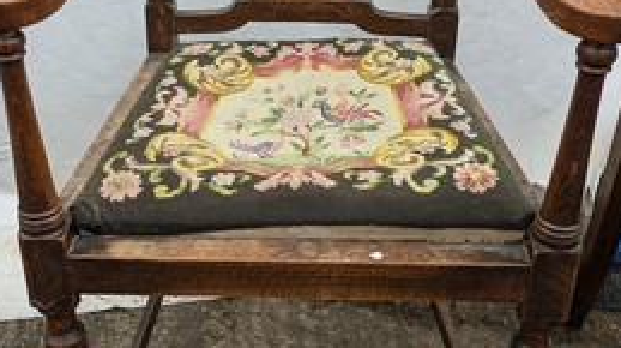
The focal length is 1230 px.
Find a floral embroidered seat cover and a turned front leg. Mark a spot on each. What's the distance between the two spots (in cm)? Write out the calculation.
Floral embroidered seat cover: pixel (303, 145), depth ≈ 140.6 cm
Turned front leg: pixel (51, 286), depth ≈ 130.2 cm
Difference across the image ≈ 30.5 cm
Depth difference = 140.6 - 130.2 = 10.4 cm
Total distance = √(difference across the image² + depth difference²) = √(30.5² + 10.4²) = 32.2 cm
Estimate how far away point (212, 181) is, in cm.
132.7
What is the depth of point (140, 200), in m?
1.308
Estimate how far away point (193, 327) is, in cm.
192.8
